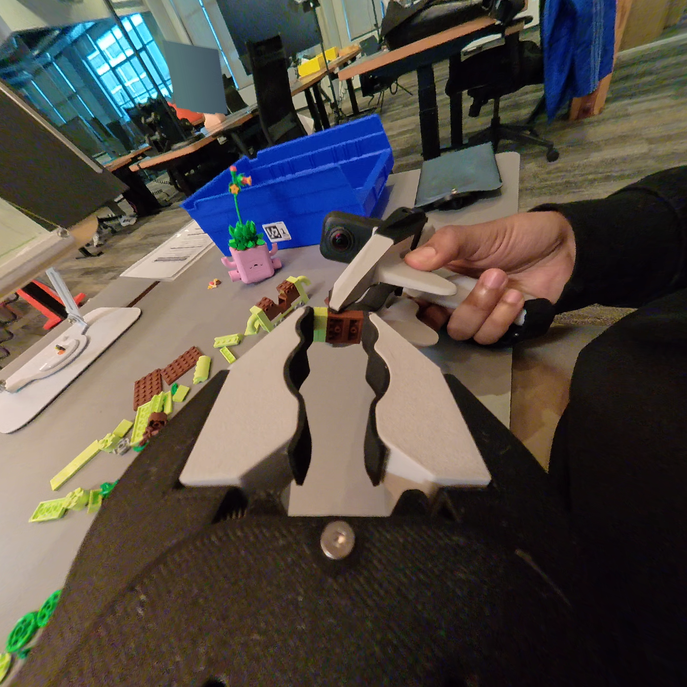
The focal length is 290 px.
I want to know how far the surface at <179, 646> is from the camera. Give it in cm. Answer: 3.9 cm.
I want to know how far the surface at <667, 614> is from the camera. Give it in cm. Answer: 9.4 cm.
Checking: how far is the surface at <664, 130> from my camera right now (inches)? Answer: 61.2 in.
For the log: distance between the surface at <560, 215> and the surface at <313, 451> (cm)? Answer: 24.5 cm.
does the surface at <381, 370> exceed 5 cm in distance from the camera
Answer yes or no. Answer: Yes.
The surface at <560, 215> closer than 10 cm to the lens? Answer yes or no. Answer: No.
